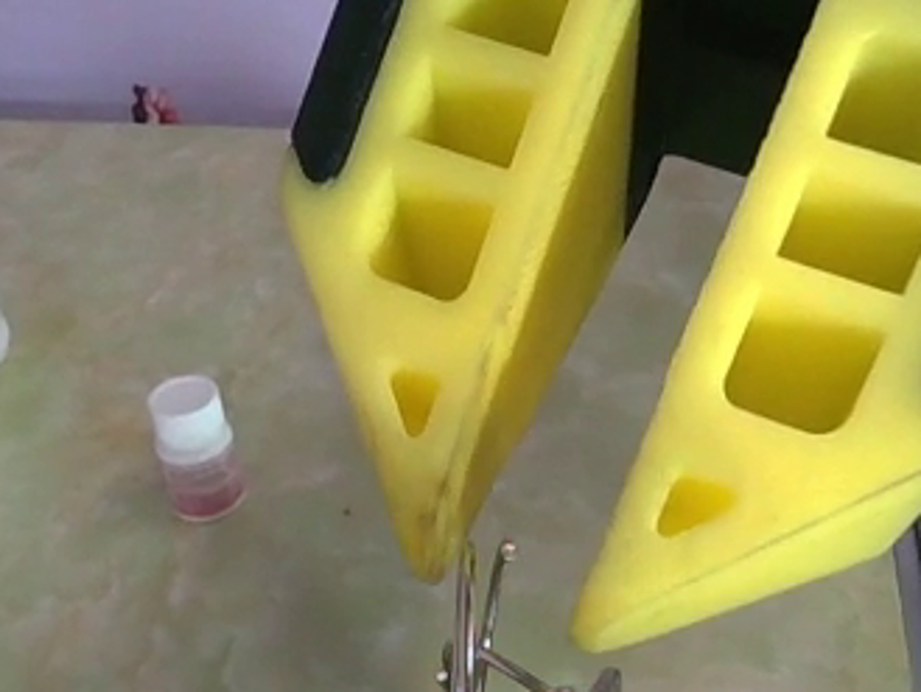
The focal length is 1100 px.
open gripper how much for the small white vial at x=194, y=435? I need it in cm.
Just about 2.8 cm.
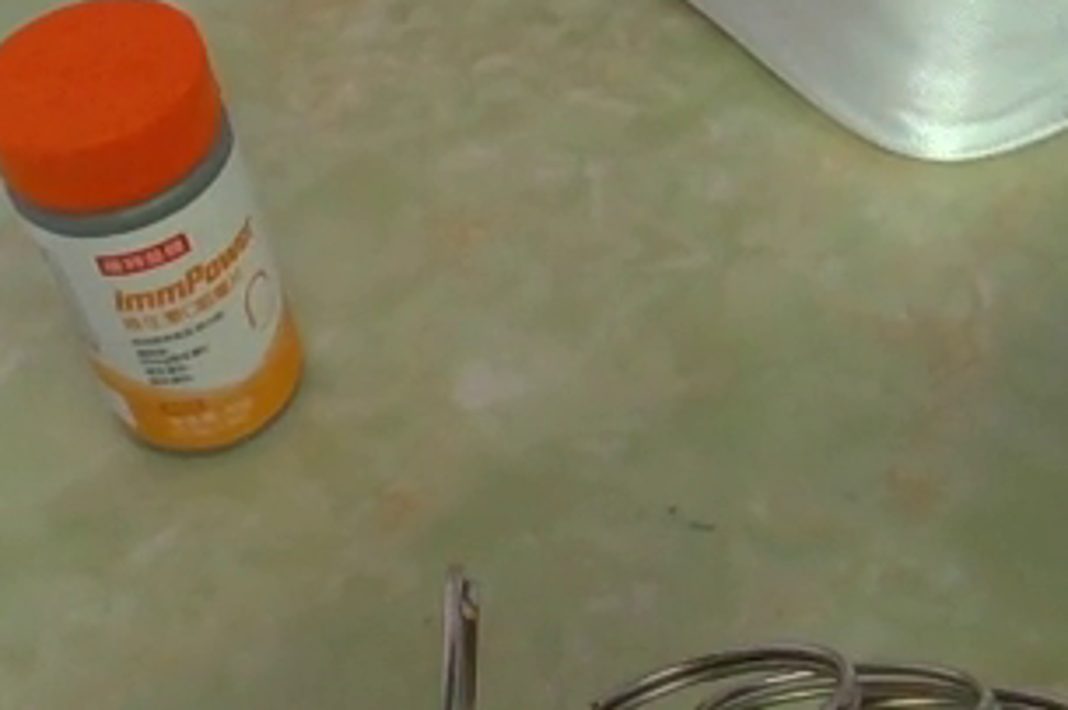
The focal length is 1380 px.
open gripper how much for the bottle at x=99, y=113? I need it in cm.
Just about 4.6 cm.
